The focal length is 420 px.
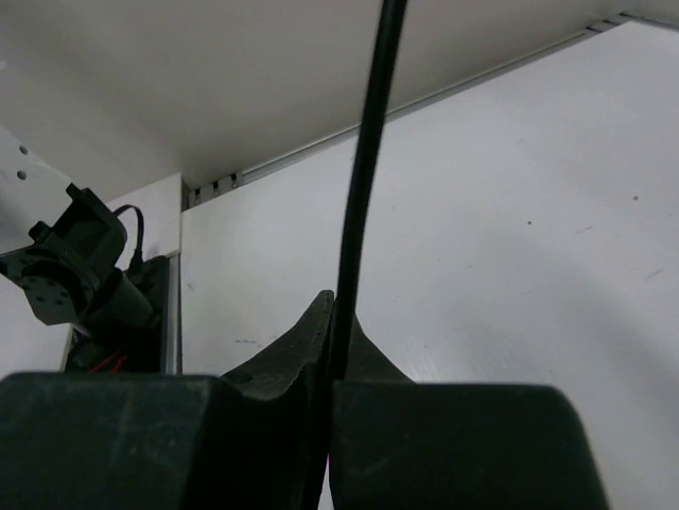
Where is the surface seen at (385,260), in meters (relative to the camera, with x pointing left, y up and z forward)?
(-0.035, -0.008, 0.396)

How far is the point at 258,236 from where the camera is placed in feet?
1.569

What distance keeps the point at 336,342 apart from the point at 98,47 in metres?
0.581

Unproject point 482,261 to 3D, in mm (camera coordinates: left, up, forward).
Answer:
(-116, -9, 363)

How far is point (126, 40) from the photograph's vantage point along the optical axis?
1.686 ft

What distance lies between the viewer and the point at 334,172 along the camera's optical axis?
1.733 ft

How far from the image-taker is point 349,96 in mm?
630

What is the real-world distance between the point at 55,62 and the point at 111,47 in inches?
2.68

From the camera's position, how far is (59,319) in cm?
34.3

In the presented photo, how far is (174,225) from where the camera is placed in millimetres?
533

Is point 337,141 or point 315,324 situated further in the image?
point 337,141

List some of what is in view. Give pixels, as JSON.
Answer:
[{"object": "cable", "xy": [366, 171]}]

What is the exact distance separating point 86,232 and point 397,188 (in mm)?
304

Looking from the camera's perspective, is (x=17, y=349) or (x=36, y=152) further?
(x=36, y=152)

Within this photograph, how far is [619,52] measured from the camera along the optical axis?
0.549 metres

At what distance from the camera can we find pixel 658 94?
461mm

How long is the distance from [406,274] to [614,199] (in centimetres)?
19.9
